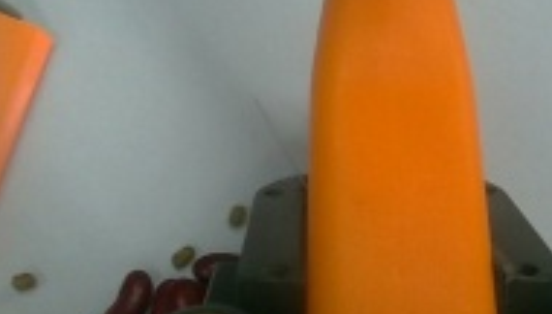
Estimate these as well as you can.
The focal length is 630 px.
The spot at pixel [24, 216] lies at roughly one hundred forty millimetres from the camera.
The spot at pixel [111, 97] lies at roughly one hundred fifty millimetres from the camera.
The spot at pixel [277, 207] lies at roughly ninety-eight millimetres from the camera.
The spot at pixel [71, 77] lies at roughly one hundred fifty-one millimetres from the camera.
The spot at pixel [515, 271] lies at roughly seventy-six millimetres from the camera.
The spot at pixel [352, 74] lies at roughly eighty-eight millimetres from the camera.
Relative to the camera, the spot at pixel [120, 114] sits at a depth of one hundred forty-nine millimetres.
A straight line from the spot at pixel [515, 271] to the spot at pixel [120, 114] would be one hundred millimetres long.
